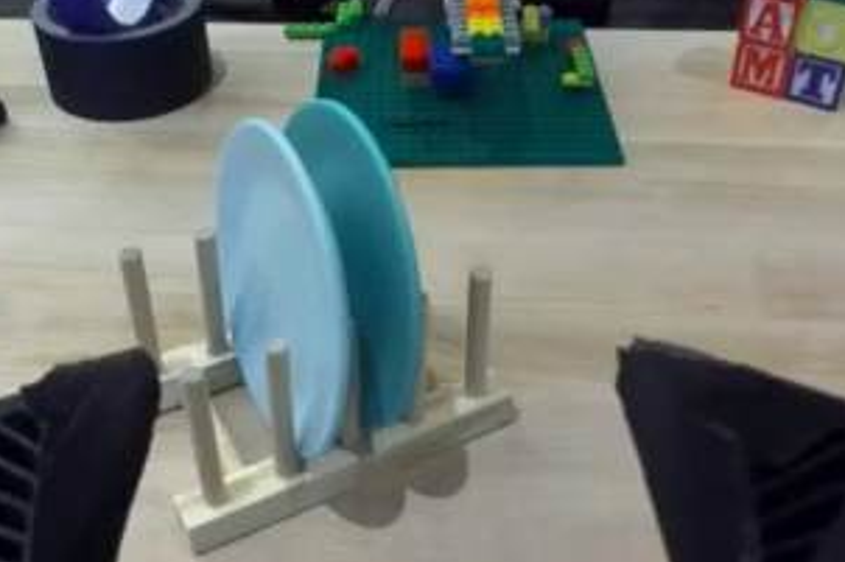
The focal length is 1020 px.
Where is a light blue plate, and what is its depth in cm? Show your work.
Location: (272, 233)
Endpoints: (255, 122), (311, 455)
Span in pixels = √((311 − 255)² + (455 − 122)²) = 338 px
Physical span ≈ 10.9 cm
Depth = focal length × physical span / span in pixels = 1020 × 10.9 / 338 = 32.9 cm
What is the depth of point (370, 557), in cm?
33.8
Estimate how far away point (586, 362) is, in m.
0.406
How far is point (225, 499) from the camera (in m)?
0.337
